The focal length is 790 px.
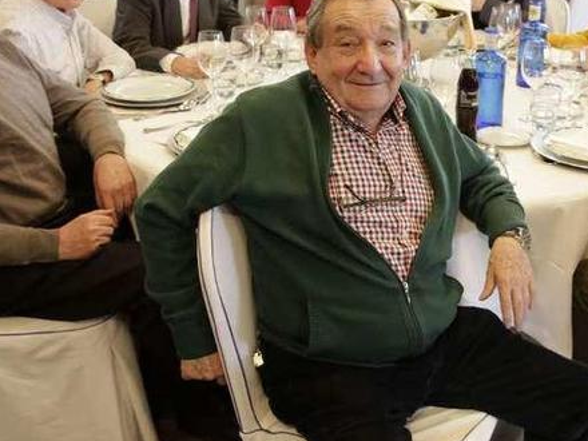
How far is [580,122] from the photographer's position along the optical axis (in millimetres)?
2163

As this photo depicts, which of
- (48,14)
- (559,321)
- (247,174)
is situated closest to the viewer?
(247,174)

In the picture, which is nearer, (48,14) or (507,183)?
(507,183)

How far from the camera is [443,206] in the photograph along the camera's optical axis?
1555 mm

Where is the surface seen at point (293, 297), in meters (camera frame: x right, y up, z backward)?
(0.00, -0.15, -1.52)

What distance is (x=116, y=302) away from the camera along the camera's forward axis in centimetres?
193

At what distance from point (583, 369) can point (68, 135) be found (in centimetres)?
149

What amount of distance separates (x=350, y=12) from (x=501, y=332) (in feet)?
2.37

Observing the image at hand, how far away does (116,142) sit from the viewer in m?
2.07

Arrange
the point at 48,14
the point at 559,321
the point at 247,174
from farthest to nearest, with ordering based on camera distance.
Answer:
the point at 48,14 → the point at 559,321 → the point at 247,174

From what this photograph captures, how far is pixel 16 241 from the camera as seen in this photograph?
183cm

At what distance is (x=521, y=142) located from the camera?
200 cm

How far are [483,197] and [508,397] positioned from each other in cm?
41

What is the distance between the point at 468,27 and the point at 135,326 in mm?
1447

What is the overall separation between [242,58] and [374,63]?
931mm

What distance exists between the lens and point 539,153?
1.91 metres

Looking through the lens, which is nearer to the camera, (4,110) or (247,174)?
(247,174)

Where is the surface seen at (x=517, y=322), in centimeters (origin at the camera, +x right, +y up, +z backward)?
(45, -21, -157)

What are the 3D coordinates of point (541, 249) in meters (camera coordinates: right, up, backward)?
(0.57, -0.07, -1.76)

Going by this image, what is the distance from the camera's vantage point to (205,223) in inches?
56.5

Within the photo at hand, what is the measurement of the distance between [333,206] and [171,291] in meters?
0.35

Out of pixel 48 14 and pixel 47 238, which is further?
pixel 48 14

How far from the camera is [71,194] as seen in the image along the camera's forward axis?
7.40 feet
